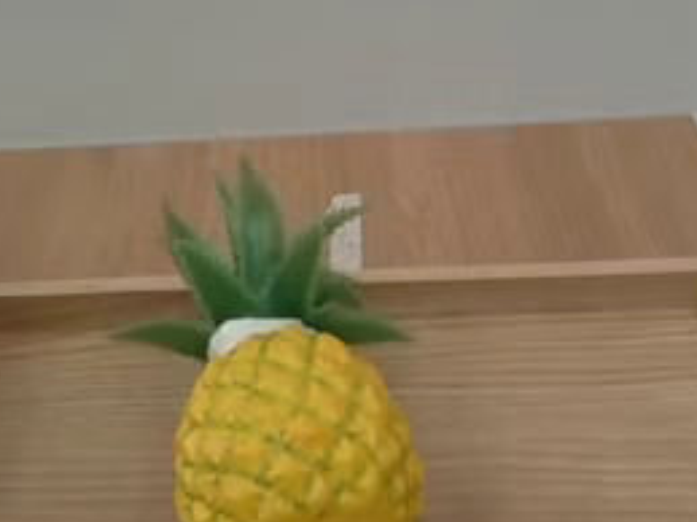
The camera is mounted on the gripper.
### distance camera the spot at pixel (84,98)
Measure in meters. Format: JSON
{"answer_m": 0.477}

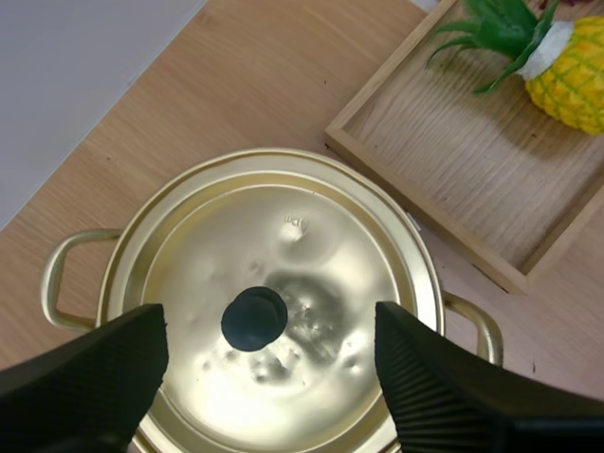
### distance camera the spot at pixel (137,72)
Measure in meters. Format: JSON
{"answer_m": 0.283}

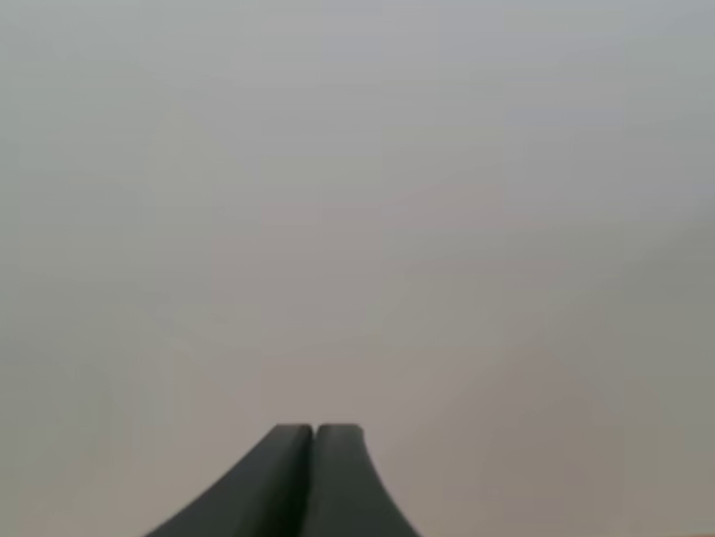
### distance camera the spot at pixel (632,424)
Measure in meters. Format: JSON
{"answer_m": 0.587}

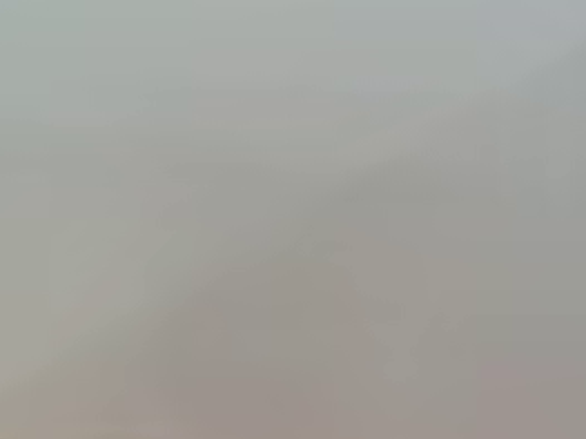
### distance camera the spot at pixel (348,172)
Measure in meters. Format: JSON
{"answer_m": 0.537}

